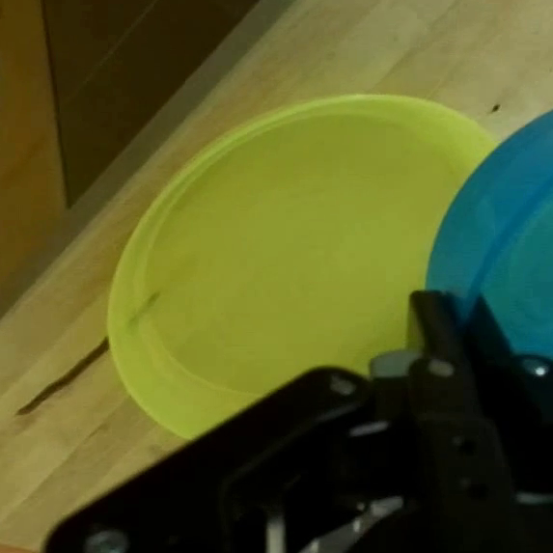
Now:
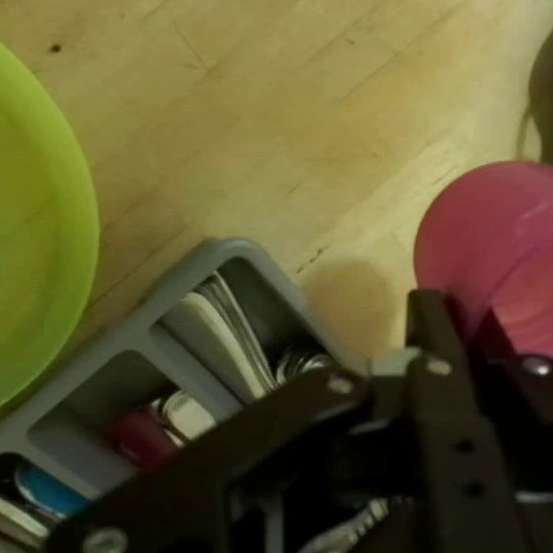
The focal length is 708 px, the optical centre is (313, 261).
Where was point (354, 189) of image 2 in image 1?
out of view
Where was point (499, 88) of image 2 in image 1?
out of view
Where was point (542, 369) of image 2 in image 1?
on the gripper
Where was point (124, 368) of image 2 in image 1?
hidden
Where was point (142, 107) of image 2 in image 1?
hidden
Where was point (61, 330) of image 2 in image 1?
hidden
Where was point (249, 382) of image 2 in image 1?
out of view
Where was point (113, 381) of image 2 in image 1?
hidden
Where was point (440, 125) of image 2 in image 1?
out of view
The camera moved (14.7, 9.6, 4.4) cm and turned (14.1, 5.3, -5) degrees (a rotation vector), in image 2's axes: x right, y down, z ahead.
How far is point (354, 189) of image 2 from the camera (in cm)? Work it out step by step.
Match in image 1: out of view, so can't triangulate
Depth by eye ≈ 33.6 cm
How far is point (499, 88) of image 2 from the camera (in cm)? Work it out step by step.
Match in image 1: out of view, so can't triangulate
Depth by eye ≈ 34.3 cm
